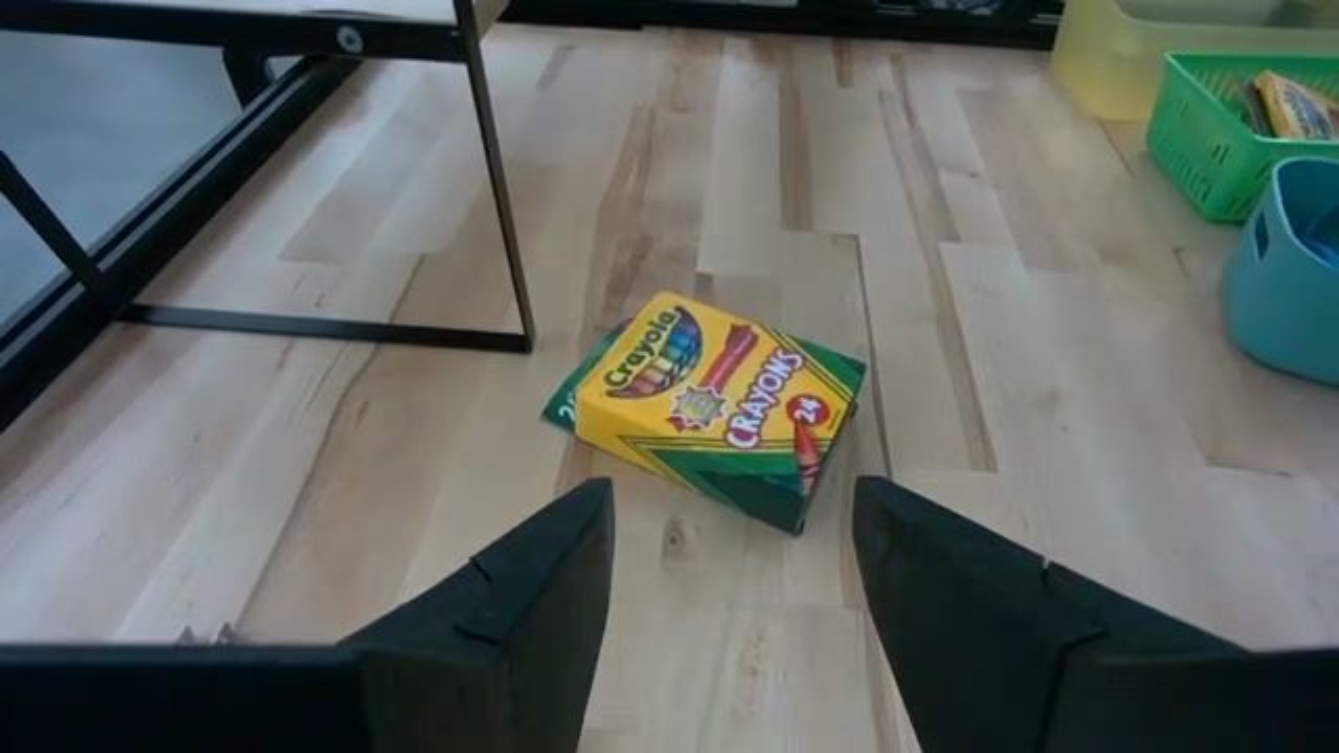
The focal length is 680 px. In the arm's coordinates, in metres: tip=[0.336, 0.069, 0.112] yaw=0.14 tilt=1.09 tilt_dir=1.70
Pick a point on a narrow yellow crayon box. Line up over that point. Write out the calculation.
Narrow yellow crayon box: at (714, 400)
Spot straight below the gripper: (704, 733)
Offset right in the image ≈ 0.005 m
Offset up in the image ≈ 0.110 m
Image right, in the arm's axes = (cos(yaw), sin(yaw)) = (cos(0.14), sin(0.14)) = (0.990, 0.140)
Image up, in the arm's axes = (-sin(yaw), cos(yaw)) = (-0.140, 0.990)
Move = offset right × image right + offset up × image up = 0.005 × (0.990, 0.140) + 0.110 × (-0.140, 0.990) = (-0.010, 0.110) m
Goal = tip + move = (0.336, 0.069) + (-0.010, 0.110) = (0.326, 0.179) m
Length of the move = √((-0.010)² + 0.110²) = 0.110 m
Lined up before the move (within 0.02 m)? 0.110 ≥ 0.02, so no
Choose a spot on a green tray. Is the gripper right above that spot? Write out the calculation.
Green tray: at (1216, 157)
Spot straight below the gripper: (704, 733)
Offset right in the image ≈ 0.294 m
Offset up in the image ≈ 0.289 m
Image right, in the arm's axes = (cos(yaw), sin(yaw)) = (cos(0.14), sin(0.14)) = (0.990, 0.140)
Image up, in the arm's axes = (-sin(yaw), cos(yaw)) = (-0.140, 0.990)
Move = offset right × image right + offset up × image up = 0.294 × (0.990, 0.140) + 0.289 × (-0.140, 0.990) = (0.251, 0.327) m
Goal = tip + move = (0.336, 0.069) + (0.251, 0.327) = (0.587, 0.396) m
Length of the move = √(0.251² + 0.327²) = 0.412 m
Lined up (within 0.02 m)? 0.412 ≥ 0.02, so no
